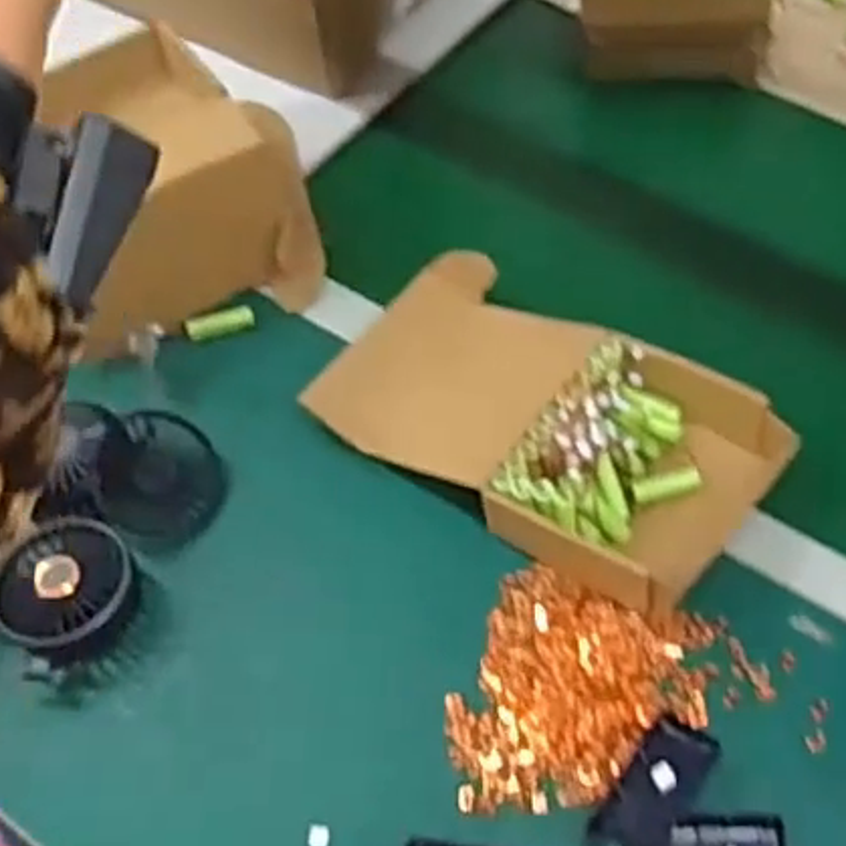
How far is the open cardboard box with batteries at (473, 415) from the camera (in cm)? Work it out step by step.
Opposite edges: (371, 323), (738, 533)
Real size ≈ 30.0 cm
Size in pixels = √((738 − 371)² + (533 − 323)²) = 423 px
Focal length ≈ 1140 px
Depth = focal length × real size / size in pixels = 1140 × 30.0 / 423 = 80.9 cm
